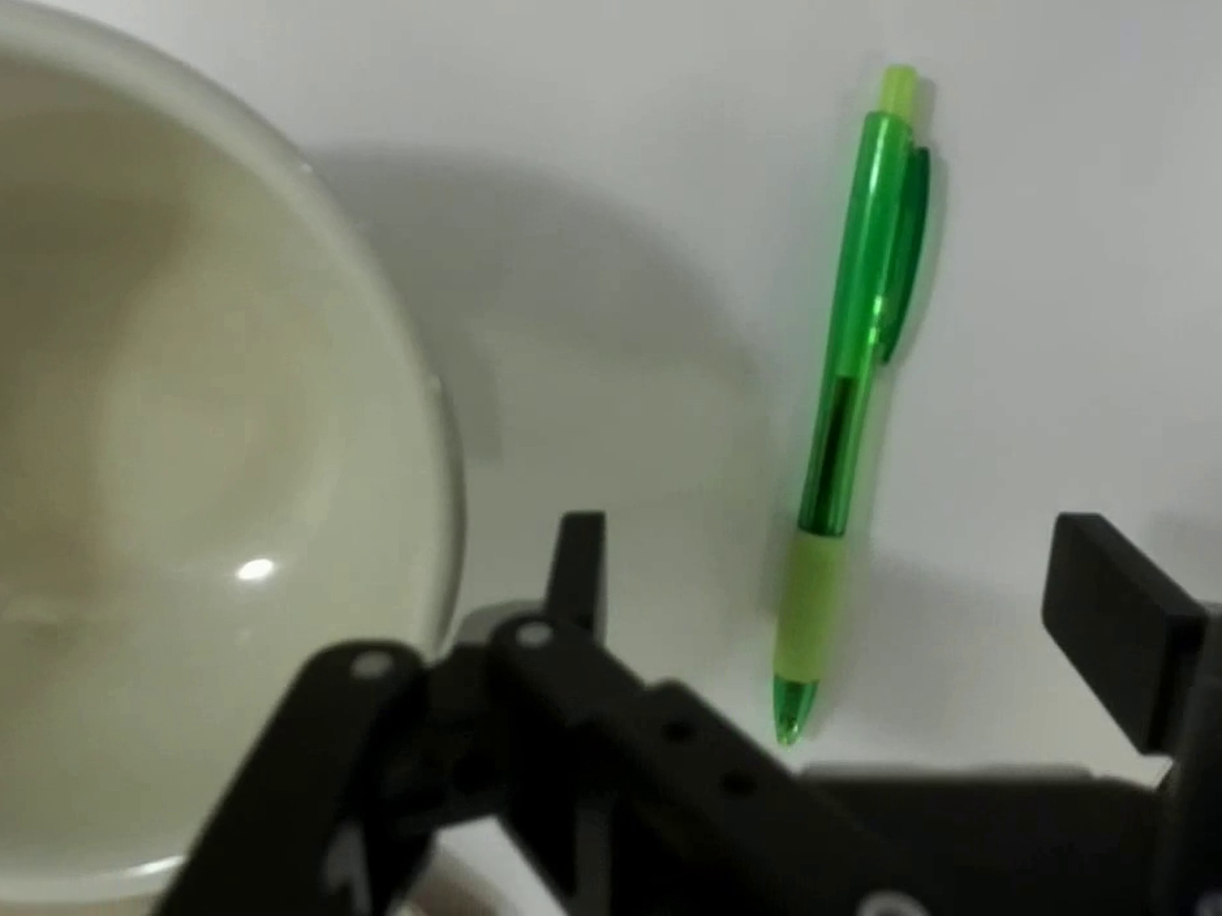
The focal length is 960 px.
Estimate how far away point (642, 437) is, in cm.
19.9
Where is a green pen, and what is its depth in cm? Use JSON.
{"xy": [893, 164], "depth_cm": 18.0}
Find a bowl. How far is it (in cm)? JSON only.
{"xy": [134, 490], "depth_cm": 19.3}
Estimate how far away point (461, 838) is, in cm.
22.7
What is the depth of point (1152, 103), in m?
0.18
